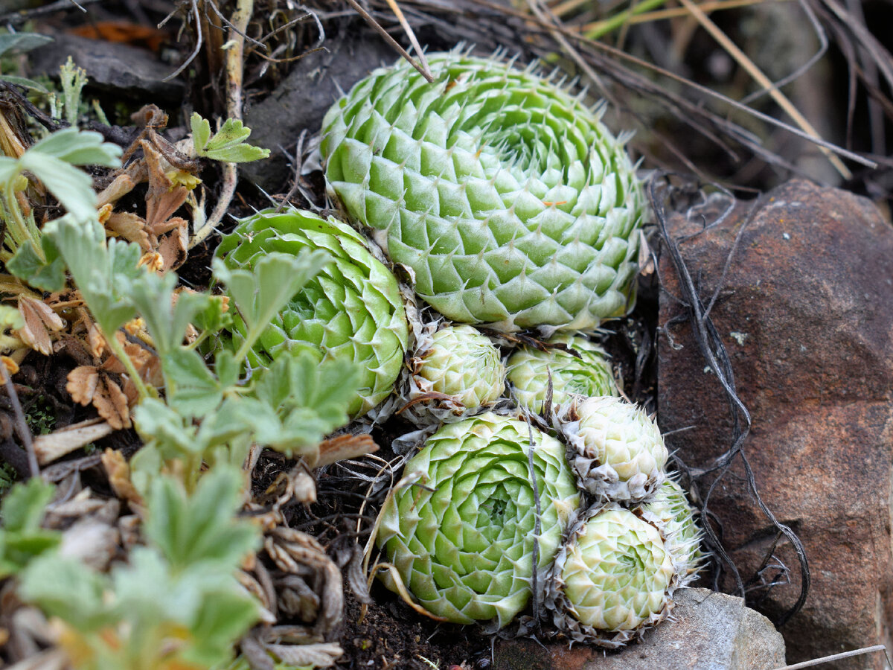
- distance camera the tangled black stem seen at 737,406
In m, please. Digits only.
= 0.233
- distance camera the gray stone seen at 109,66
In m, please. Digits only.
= 0.269
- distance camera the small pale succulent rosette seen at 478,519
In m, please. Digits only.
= 0.207
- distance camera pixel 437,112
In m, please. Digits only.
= 0.233
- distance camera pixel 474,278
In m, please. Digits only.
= 0.223
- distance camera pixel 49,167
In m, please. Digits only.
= 0.164
